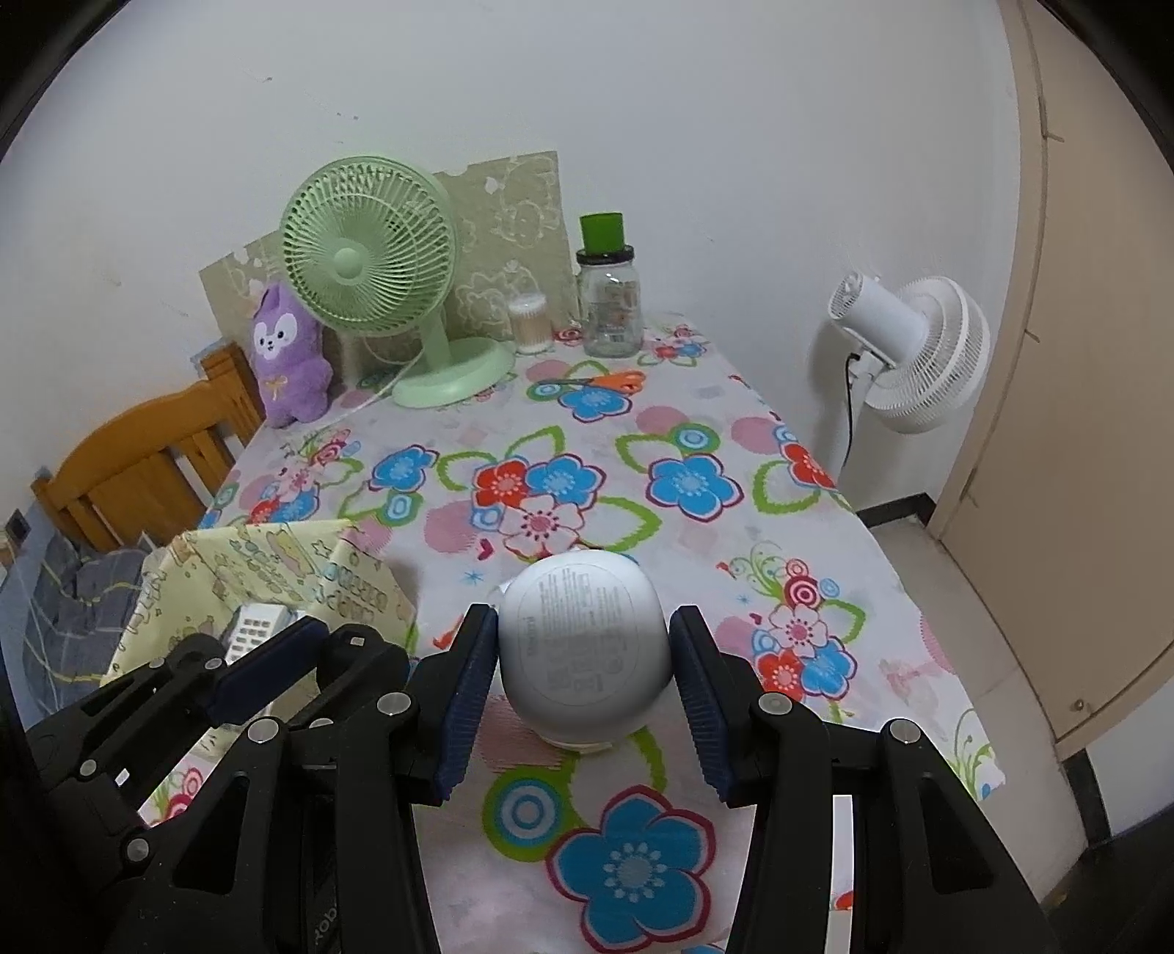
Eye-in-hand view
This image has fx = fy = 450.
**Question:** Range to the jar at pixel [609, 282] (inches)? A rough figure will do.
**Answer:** about 19 in

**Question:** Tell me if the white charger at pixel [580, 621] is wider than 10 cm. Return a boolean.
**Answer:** false

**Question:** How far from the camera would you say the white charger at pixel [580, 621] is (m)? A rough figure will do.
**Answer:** about 0.11 m

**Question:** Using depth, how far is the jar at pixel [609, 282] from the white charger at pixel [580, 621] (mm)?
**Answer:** about 485 mm

